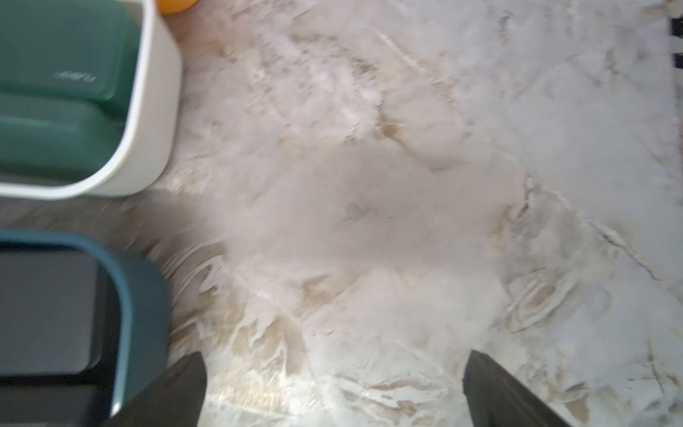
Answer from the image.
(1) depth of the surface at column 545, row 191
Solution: Approximately 9.9 in.
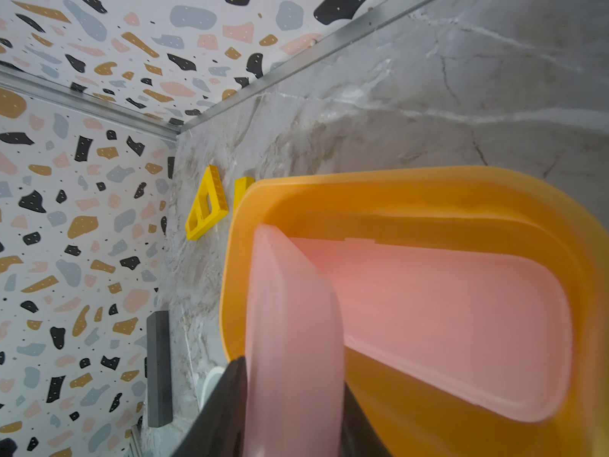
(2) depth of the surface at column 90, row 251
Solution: Approximately 21.6 in.
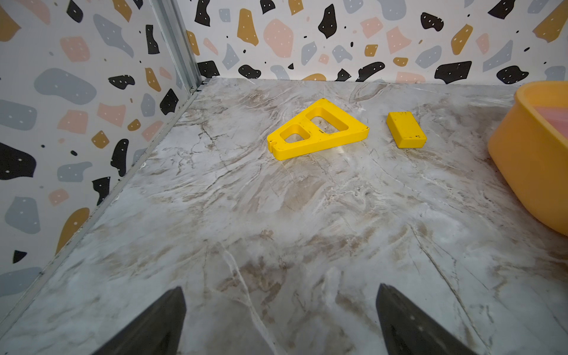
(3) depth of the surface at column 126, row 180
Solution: Approximately 10.3 in.
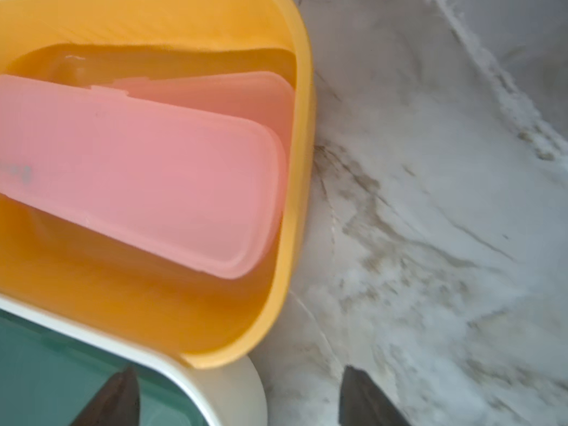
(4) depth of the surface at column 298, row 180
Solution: Approximately 5.4 in.
